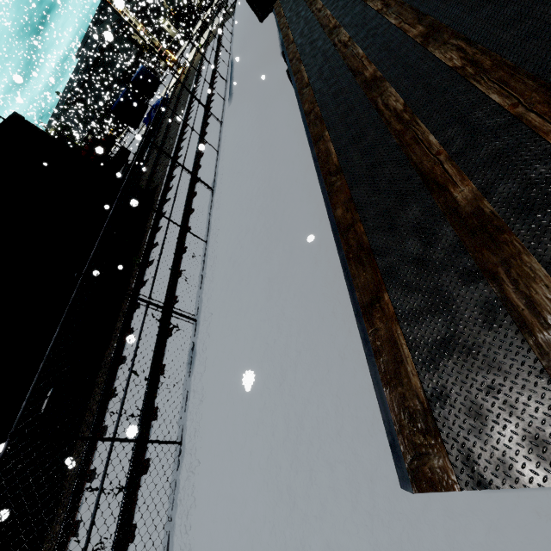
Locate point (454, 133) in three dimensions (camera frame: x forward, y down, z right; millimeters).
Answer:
(1838, -951, 1192)

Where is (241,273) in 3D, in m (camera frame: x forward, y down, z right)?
(5.30, -0.04, -0.65)

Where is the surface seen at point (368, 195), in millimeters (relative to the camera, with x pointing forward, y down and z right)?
(2107, -616, 715)

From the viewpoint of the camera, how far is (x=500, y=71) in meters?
1.79

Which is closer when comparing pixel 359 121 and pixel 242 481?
pixel 359 121

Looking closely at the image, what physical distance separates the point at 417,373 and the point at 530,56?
207 cm

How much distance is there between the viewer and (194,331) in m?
5.25

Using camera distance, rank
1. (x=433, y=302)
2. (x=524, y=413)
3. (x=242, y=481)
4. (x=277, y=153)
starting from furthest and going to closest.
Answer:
(x=277, y=153) > (x=242, y=481) > (x=433, y=302) > (x=524, y=413)

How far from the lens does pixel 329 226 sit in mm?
4586

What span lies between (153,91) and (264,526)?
3159 cm

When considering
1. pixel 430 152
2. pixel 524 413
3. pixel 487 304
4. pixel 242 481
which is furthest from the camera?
pixel 242 481

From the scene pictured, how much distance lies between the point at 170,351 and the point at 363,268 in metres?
4.70

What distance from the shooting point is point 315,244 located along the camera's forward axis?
4586 mm

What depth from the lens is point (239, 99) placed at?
10.7 m

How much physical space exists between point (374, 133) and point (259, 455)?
3.64 metres

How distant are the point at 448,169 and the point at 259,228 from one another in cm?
426

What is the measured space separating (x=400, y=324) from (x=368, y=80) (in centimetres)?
255

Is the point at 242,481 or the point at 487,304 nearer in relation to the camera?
the point at 487,304

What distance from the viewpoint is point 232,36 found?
17.7 meters

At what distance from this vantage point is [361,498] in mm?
2602

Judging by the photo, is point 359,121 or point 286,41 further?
point 286,41

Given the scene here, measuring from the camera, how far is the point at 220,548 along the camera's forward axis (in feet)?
10.00

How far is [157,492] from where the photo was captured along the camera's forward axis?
366 centimetres
